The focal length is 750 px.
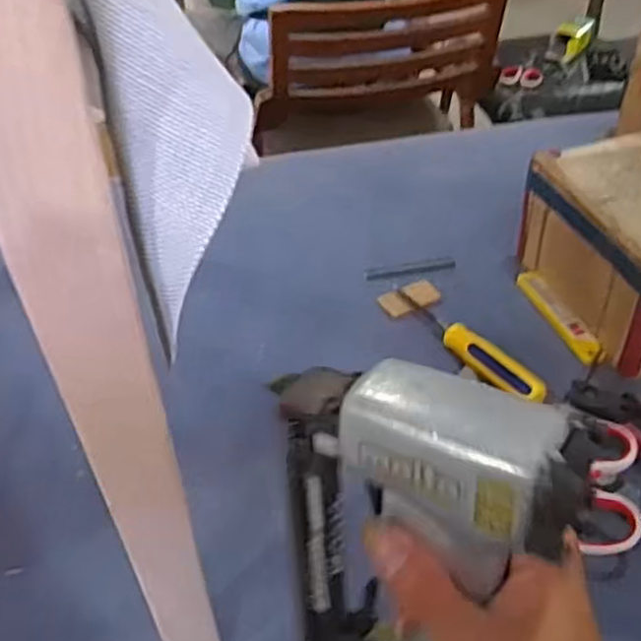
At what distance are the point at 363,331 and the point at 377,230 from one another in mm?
158

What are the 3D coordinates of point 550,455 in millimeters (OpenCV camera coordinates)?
(77, 45, 245)

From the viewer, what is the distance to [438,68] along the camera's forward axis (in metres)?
1.588

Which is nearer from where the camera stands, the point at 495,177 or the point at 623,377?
the point at 623,377

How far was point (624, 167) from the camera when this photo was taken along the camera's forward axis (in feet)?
2.454

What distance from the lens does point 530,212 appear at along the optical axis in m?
0.786

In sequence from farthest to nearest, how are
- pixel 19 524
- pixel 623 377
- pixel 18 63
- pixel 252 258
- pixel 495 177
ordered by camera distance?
1. pixel 495 177
2. pixel 252 258
3. pixel 623 377
4. pixel 19 524
5. pixel 18 63

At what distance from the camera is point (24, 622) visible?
54.7 cm

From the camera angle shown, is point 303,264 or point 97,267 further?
point 303,264

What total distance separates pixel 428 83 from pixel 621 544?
49.11 inches

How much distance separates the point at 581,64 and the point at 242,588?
1783mm

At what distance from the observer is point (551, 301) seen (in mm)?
759

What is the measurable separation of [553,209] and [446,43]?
0.950m

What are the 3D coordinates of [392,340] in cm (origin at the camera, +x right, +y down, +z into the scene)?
(7.3, 1.9, 74.5)

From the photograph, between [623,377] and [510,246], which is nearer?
[623,377]

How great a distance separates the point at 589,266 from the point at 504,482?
0.522 meters

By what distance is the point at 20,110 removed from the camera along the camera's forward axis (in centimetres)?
25.3

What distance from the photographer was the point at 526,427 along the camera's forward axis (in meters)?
0.259

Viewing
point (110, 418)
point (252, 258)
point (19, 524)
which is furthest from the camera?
point (252, 258)

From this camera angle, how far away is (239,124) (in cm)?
29.7

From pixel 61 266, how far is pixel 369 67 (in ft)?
4.687

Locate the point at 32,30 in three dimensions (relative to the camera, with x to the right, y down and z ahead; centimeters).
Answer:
(-8.8, -9.0, 23.7)

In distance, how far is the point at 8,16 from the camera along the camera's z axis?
0.233 metres
